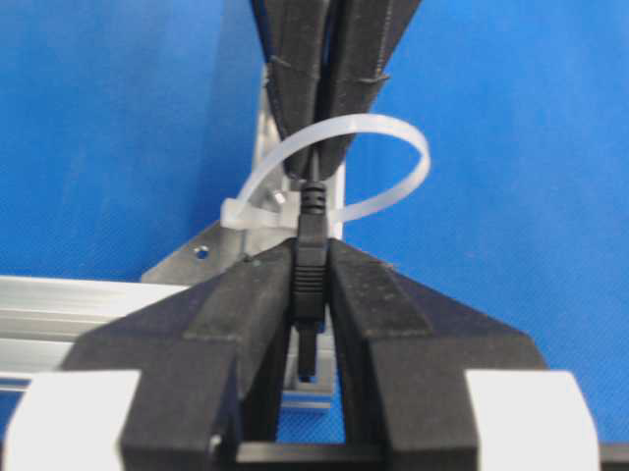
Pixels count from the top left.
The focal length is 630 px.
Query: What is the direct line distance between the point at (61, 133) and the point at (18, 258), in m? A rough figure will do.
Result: About 0.05 m
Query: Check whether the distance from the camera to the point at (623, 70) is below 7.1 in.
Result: Nope
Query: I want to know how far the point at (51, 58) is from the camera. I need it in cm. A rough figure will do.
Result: About 25 cm
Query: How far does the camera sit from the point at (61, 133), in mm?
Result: About 231 mm
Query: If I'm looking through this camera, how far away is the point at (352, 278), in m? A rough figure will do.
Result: About 0.11 m
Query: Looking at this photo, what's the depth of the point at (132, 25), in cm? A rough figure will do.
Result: About 25 cm
